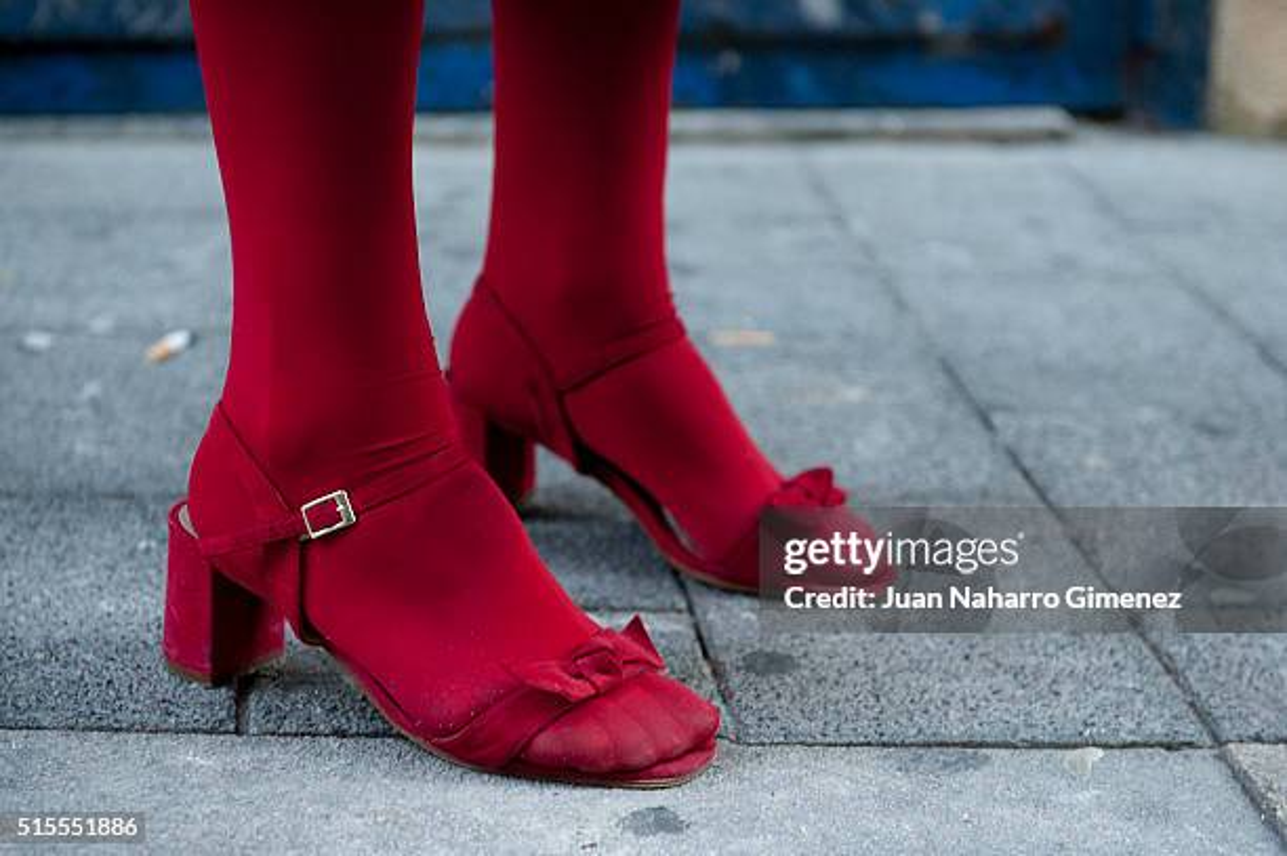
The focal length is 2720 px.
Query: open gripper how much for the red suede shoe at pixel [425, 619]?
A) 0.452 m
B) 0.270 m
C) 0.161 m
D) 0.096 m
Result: D
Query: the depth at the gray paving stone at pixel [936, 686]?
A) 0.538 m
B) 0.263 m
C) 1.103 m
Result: C
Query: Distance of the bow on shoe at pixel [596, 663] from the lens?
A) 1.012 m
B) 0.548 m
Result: A
